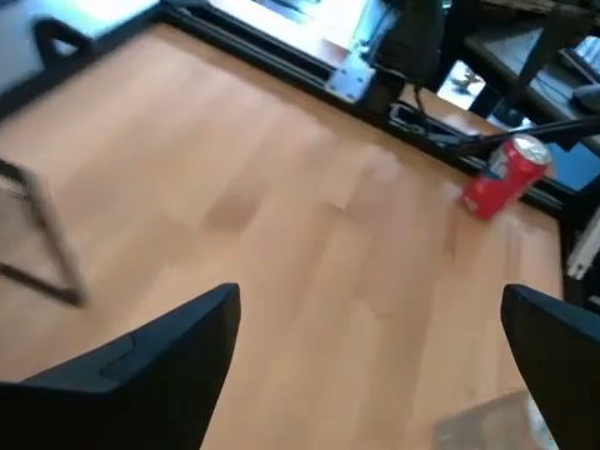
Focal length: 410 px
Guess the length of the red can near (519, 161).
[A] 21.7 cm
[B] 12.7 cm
B
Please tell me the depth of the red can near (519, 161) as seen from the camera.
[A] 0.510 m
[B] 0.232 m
A
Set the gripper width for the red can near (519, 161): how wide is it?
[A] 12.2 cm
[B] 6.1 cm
B
